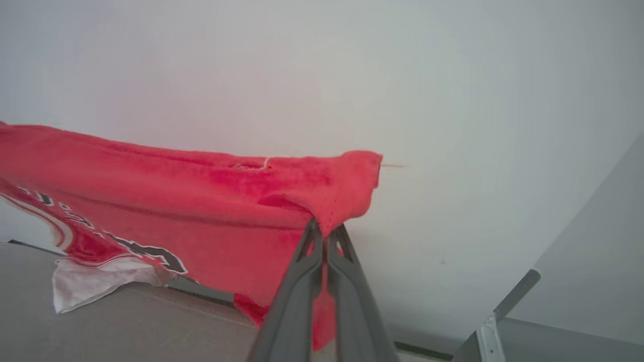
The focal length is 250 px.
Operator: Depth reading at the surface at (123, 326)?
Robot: 20.5 cm
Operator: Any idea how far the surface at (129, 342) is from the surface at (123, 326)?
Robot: 2.1 cm
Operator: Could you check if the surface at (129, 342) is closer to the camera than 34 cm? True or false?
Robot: true
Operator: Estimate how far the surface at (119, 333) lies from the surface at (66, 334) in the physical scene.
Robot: 4.9 cm
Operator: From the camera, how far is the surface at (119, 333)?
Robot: 20.0 cm
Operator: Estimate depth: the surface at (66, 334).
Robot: 19.8 cm
